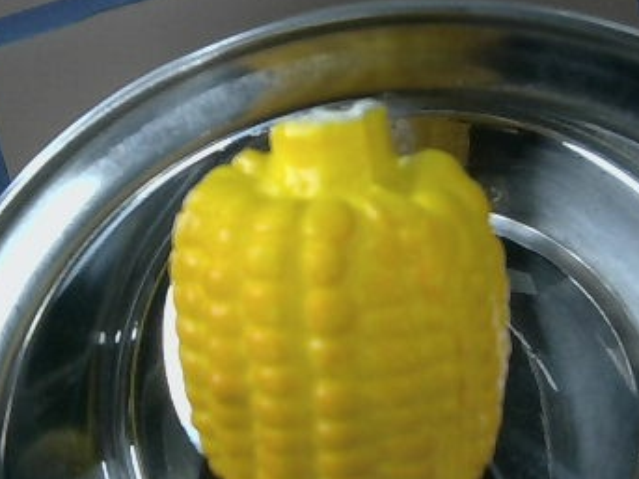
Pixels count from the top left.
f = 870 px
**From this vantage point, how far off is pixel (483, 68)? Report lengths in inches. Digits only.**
7

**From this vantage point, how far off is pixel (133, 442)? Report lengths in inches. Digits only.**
10

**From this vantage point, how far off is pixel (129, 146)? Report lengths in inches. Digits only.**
7

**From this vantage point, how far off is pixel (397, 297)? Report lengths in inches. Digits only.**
5

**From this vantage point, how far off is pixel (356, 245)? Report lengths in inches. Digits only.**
5

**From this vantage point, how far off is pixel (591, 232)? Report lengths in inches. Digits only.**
9

